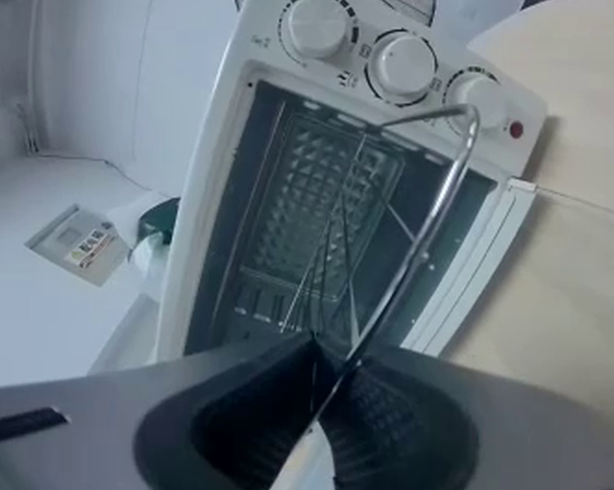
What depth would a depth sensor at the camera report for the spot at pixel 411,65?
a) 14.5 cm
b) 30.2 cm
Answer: a
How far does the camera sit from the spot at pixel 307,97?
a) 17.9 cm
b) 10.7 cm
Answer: a
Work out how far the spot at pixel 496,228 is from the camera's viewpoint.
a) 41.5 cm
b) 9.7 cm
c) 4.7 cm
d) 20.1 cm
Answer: d
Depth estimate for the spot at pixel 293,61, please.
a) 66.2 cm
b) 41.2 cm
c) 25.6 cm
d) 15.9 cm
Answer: d
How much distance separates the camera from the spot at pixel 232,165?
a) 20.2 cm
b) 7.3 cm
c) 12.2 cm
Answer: a
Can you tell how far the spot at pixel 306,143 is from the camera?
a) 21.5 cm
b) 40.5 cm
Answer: b
